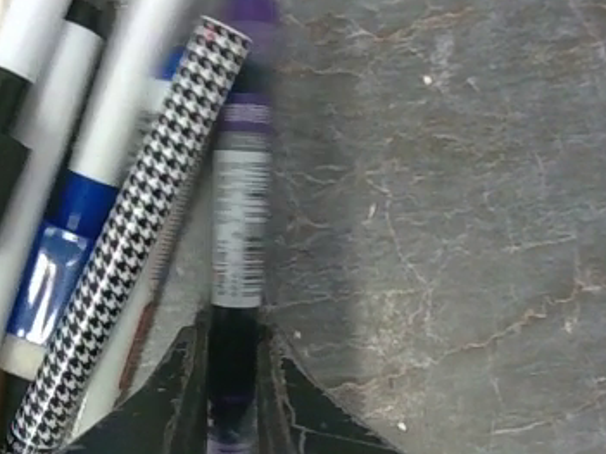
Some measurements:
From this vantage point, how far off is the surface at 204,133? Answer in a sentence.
From the viewpoint of this photo, the surface at 204,133 is 13.5 cm away.
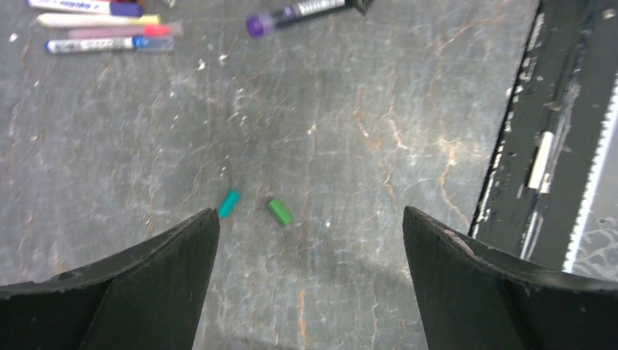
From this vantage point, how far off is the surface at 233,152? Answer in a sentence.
From the viewpoint of this photo, the surface at 233,152 is 35.2 cm away.
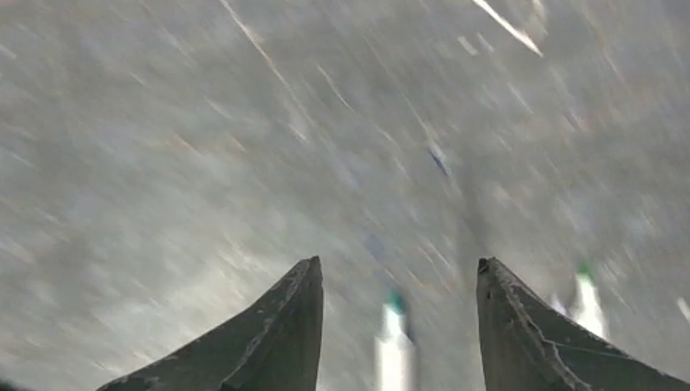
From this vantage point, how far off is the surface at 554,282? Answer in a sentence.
From the viewpoint of this photo, the surface at 554,282 is 24.0 cm away.
